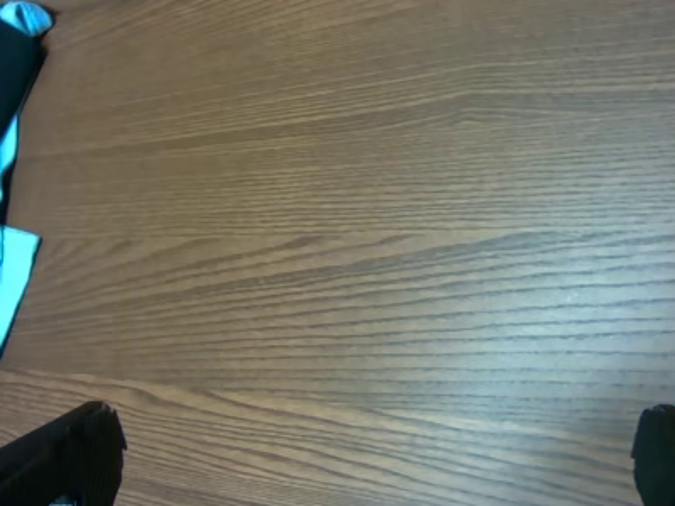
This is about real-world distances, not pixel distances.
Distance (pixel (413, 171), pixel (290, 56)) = 6.3 inches
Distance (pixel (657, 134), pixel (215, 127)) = 13.6 inches
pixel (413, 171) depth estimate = 15.5 inches
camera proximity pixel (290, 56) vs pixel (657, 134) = pixel (657, 134)
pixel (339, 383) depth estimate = 15.4 inches
